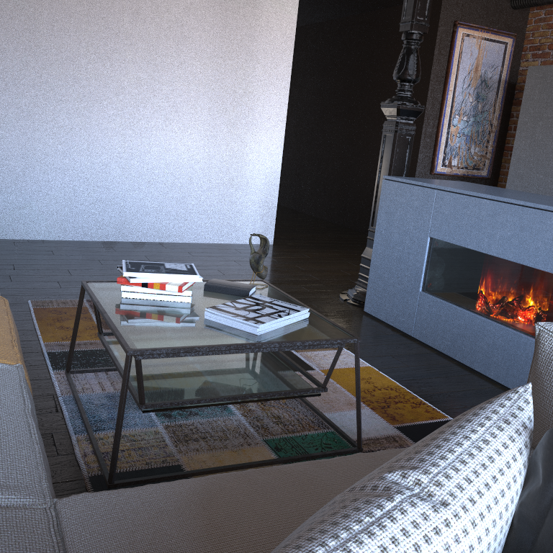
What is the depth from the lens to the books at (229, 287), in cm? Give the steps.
Edge pixels: (204, 284), (255, 291)
Physical size across the line of sight ≈ 20.0 cm
Apparent size = √((255 - 204)² + (291 - 284)²) = 51 px
Focal length ≈ 640 px
Distance from the camera = focal length × physical size / apparent size = 640 × 20.0 / 51 = 251.0 cm
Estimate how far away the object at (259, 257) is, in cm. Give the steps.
Edge pixels: (259, 233), (259, 288)
Physical size across the line of sight ≈ 22.1 cm
Apparent size = 288 - 233 = 55 px
Distance from the camera = focal length × physical size / apparent size = 640 × 22.1 / 55 = 257.2 cm
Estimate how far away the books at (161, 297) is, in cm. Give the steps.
Edge pixels: (121, 294), (191, 299)
Physical size across the line of sight ≈ 25.8 cm
Apparent size = √((191 - 121)² + (299 - 294)²) = 70 px
Distance from the camera = focal length × physical size / apparent size = 640 × 25.8 / 70 = 235.9 cm
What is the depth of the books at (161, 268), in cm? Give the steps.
Edge pixels: (122, 269), (196, 269)
Physical size across the line of sight ≈ 27.1 cm
Apparent size = 196 - 122 = 74 px
Distance from the camera = focal length × physical size / apparent size = 640 × 27.1 / 74 = 234.4 cm
